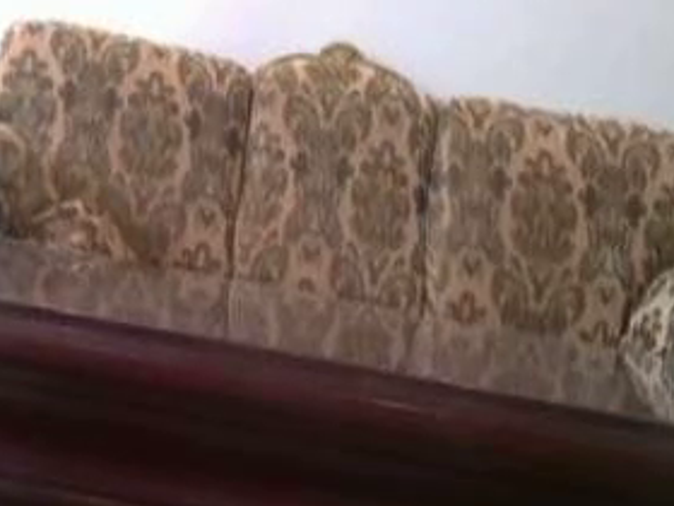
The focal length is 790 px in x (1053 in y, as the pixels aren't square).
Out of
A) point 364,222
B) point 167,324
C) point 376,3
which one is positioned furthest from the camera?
point 376,3

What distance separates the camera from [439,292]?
223.2cm

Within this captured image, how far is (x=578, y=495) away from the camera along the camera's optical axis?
0.464 meters

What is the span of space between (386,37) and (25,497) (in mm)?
2294

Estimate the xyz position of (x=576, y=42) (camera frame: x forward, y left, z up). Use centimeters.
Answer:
(269.6, -72.6, 48.3)

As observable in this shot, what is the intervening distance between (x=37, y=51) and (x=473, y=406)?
6.719 feet

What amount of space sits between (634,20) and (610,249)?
2.235ft

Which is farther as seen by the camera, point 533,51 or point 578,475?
point 533,51

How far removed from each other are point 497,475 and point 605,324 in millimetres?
1826

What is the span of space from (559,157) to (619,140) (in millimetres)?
179

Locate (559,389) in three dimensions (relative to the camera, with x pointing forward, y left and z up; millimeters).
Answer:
(483, -127, -61)

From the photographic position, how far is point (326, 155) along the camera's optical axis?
2.288 meters

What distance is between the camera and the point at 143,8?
2.533 metres

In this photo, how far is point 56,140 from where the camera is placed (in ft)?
7.097

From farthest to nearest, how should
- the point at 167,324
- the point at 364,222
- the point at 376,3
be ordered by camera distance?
the point at 376,3, the point at 364,222, the point at 167,324

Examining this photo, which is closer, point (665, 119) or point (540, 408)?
point (540, 408)

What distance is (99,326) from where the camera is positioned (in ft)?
1.379

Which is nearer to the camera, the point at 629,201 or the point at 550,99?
the point at 629,201

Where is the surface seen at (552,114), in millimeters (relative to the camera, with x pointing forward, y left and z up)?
(2419, -592, 285)

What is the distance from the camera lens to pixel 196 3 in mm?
2555

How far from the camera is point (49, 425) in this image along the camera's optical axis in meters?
0.426

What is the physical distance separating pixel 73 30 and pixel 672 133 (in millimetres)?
1728

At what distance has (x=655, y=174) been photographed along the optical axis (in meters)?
2.384
